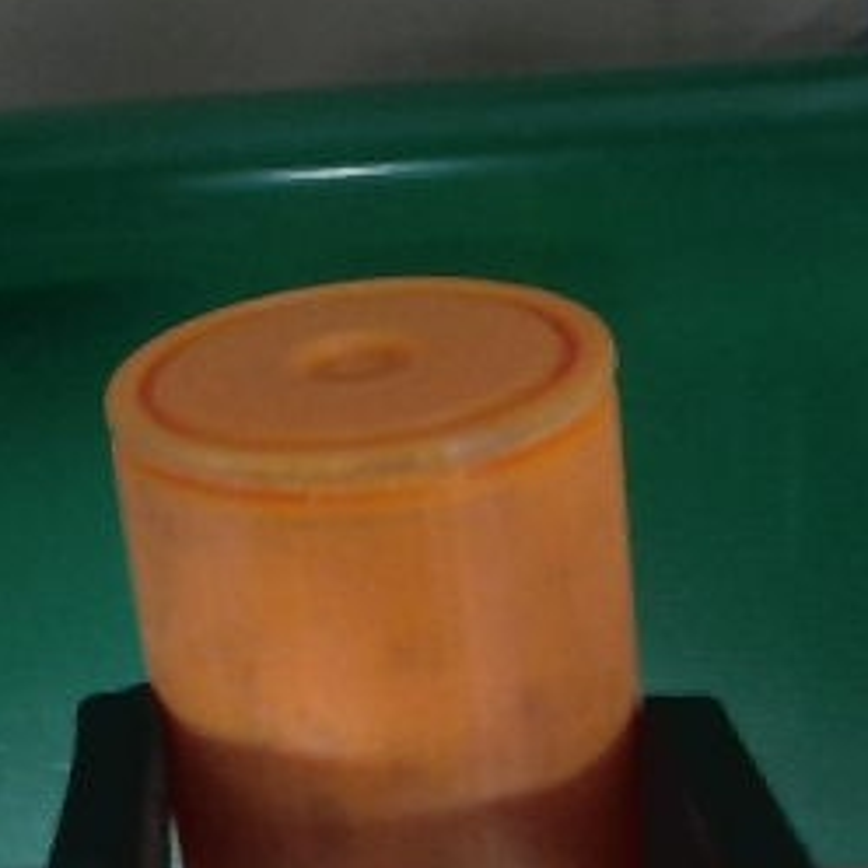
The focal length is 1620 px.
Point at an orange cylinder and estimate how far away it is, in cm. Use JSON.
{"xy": [376, 495], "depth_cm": 12.8}
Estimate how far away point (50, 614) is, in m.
0.234
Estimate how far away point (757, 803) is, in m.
0.131
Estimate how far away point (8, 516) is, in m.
0.228
